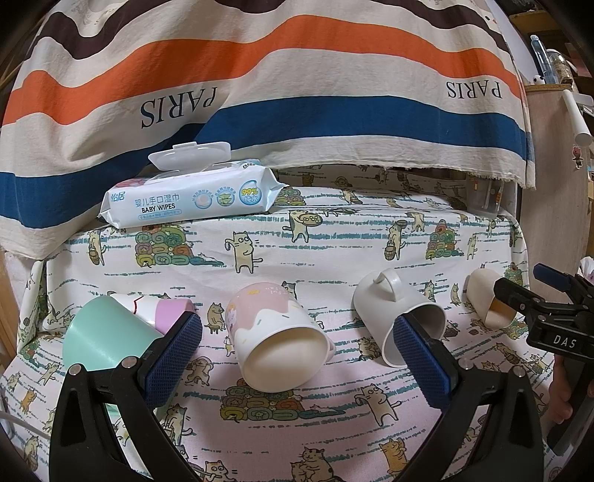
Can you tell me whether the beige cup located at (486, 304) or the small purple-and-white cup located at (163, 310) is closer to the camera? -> The small purple-and-white cup
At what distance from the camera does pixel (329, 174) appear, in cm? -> 40.4 cm
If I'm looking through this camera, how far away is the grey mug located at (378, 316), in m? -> 0.231 m
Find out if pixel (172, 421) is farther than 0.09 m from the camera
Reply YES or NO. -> YES
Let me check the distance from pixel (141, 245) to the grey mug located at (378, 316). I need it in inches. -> 11.2 in
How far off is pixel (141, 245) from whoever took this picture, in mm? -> 225 mm
